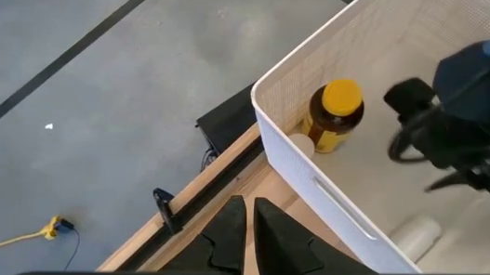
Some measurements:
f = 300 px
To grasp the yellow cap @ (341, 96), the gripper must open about 4.9 centimeters.
